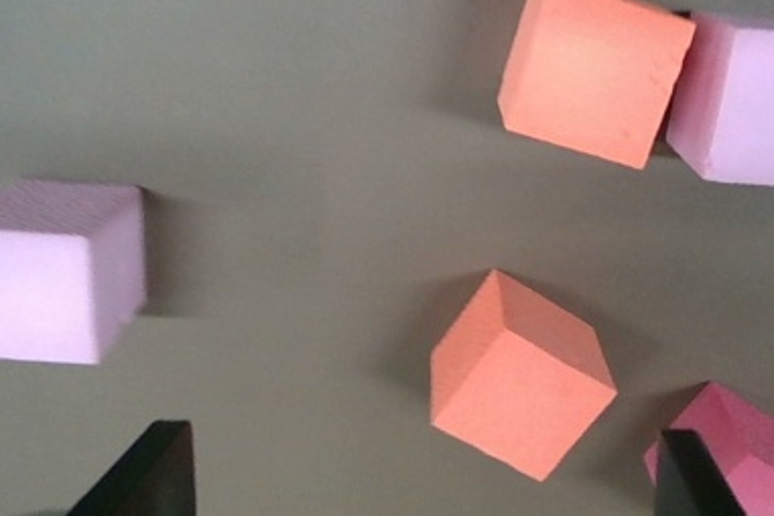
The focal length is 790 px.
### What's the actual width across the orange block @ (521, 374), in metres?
0.083 metres

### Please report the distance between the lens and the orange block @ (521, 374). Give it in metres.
0.351 metres

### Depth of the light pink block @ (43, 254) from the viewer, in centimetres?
32.5 centimetres

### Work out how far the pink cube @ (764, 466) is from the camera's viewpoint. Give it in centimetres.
37.2 centimetres

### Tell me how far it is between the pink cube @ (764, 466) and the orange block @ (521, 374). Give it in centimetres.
12.8 centimetres

